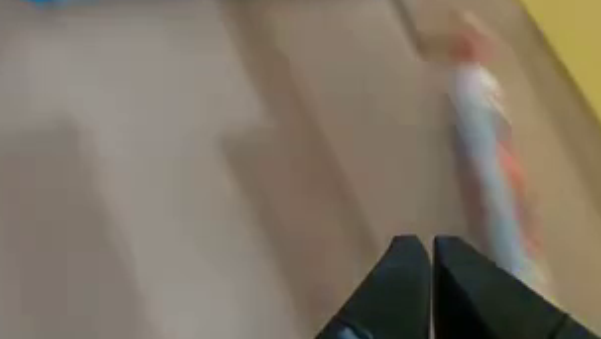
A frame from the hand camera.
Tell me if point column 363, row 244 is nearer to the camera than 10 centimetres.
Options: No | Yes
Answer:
No
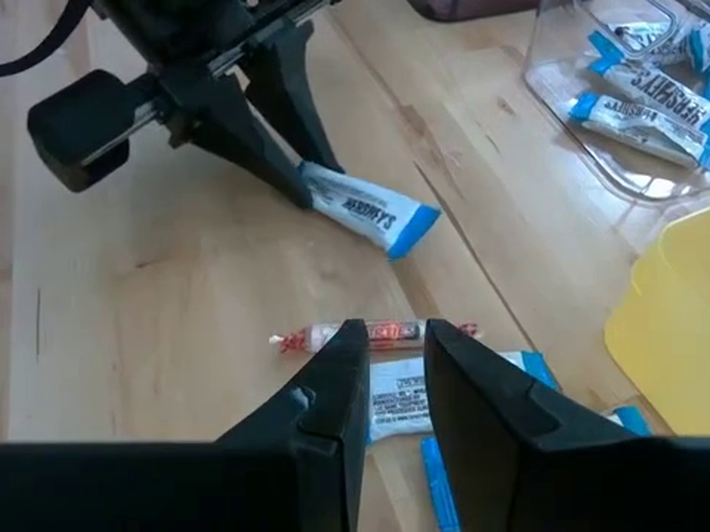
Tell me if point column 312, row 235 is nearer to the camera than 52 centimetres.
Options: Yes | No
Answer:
Yes
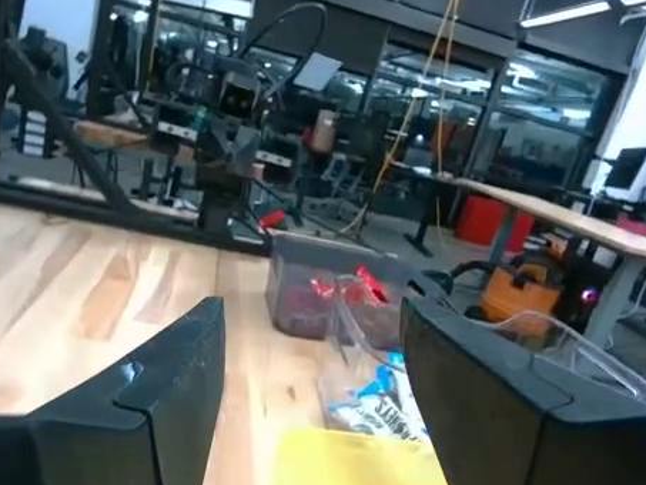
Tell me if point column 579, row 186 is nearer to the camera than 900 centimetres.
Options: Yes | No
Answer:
Yes
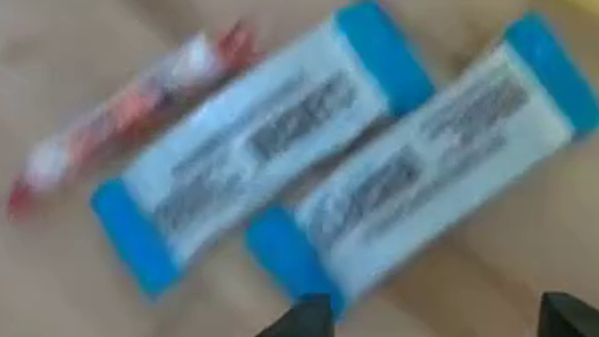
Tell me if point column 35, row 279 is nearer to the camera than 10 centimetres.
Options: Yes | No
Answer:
No
